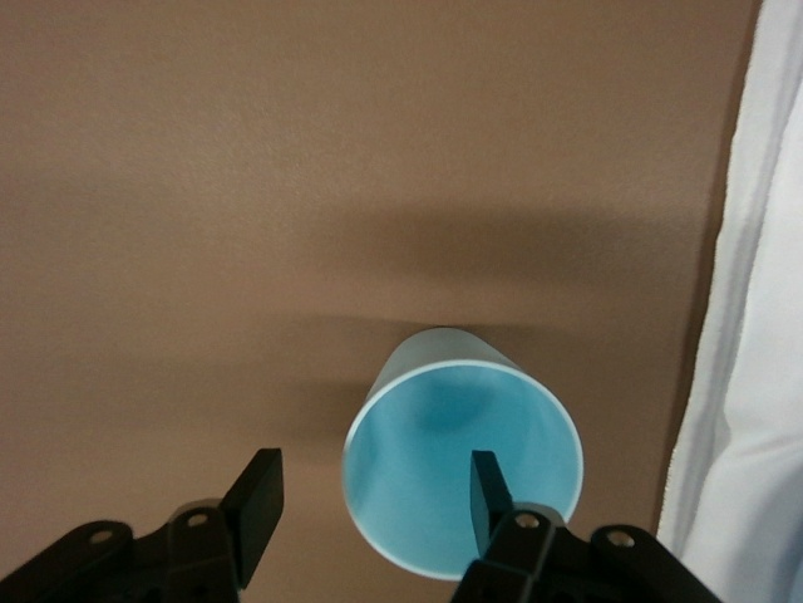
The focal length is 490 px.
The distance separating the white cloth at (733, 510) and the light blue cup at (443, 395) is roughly 16.3 centimeters.
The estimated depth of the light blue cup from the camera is 23.7 centimeters.
